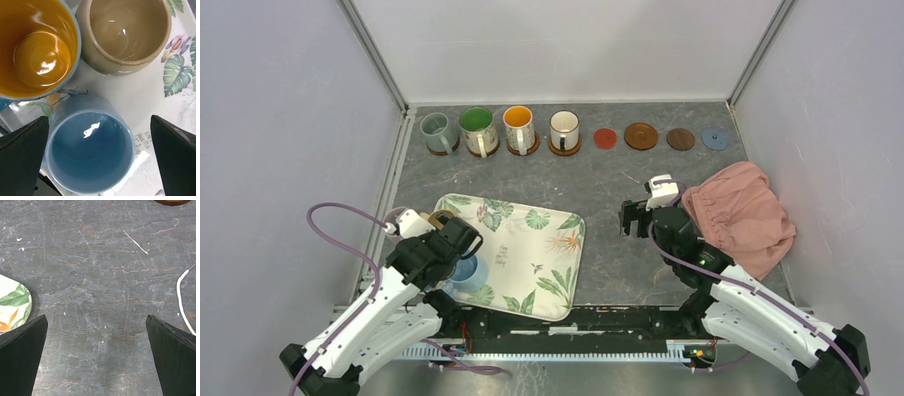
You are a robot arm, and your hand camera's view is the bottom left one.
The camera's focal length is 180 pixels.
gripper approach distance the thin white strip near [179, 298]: 108 mm
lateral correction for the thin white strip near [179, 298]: right
